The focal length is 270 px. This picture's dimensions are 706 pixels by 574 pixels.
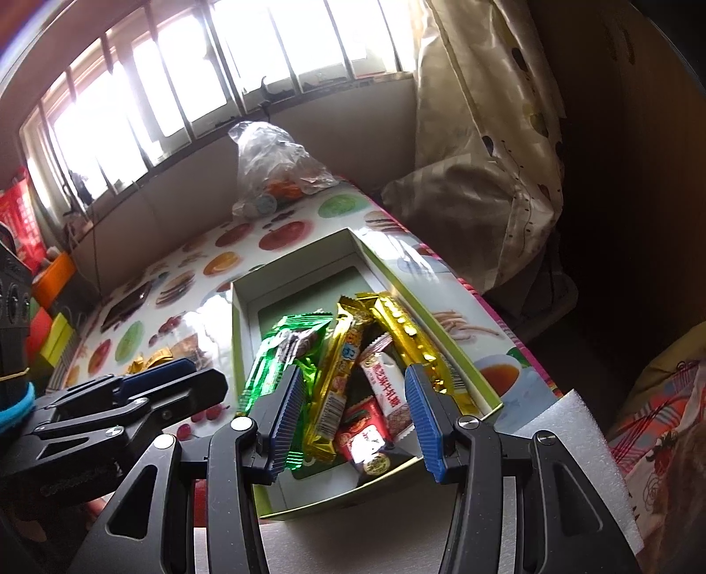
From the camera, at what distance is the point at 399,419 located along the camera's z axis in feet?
0.494

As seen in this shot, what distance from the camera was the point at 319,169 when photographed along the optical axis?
18.83 inches

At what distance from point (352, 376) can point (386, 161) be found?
61.5 cm

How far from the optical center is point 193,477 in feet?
0.198

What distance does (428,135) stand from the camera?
56.6cm

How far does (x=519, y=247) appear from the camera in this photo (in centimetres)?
45.5

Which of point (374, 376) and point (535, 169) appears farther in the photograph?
point (535, 169)

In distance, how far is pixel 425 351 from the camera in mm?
170

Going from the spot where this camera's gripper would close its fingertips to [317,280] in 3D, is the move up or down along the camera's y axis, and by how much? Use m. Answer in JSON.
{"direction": "up", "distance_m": 0.059}

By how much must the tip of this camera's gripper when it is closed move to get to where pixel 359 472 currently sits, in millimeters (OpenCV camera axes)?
(3, 61, 2)

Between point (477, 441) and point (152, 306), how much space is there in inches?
20.53

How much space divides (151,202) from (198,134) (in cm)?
21.0

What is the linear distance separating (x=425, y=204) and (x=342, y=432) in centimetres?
53.1

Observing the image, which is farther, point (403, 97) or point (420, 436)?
point (403, 97)

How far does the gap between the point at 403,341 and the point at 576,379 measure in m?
0.662

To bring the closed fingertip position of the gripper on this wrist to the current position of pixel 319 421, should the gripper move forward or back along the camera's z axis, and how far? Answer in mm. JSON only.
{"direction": "forward", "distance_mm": 29}

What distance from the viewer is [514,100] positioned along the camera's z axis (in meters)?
0.349

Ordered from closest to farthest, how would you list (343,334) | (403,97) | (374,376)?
(374,376) → (343,334) → (403,97)

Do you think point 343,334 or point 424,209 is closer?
point 343,334

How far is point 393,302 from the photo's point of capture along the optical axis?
0.211 meters

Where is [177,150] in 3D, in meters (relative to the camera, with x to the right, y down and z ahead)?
(-0.433, -0.371, 0.493)

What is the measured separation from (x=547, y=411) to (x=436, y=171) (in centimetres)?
54.1

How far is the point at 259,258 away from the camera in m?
0.388

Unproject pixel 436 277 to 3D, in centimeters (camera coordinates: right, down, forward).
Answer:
(8.1, -2.2, 25.2)

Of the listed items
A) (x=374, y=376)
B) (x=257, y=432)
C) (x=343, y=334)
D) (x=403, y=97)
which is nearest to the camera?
(x=257, y=432)

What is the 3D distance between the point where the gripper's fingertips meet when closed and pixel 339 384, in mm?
52

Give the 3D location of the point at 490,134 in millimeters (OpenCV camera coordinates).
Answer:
(266, -319, 401)
